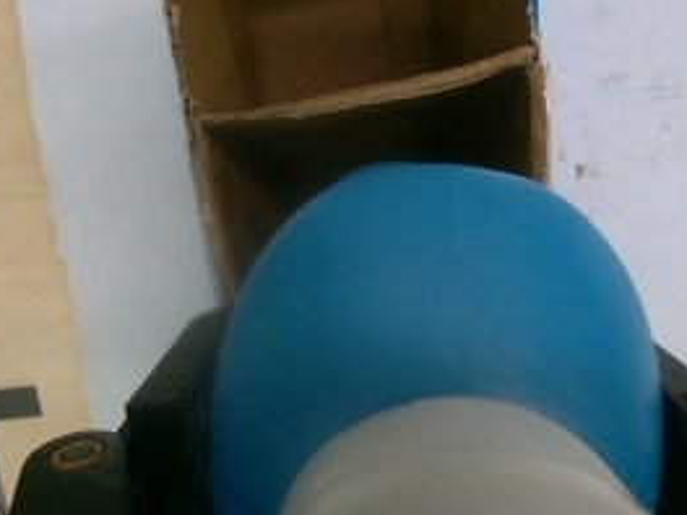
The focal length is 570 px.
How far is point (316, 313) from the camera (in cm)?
7.3
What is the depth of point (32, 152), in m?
0.338
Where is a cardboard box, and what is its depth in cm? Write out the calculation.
Position in the image: (318, 107)
Edge pixels: (192, 147), (544, 90)
Apparent span = sqrt((544 - 192)^2 + (147 - 90)^2) = 357 px
Physical span ≈ 9.9 cm
Distance from the camera = focal length * physical span / apparent span = 570 * 9.9 / 357 = 15.8 cm
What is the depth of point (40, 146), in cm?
33.1
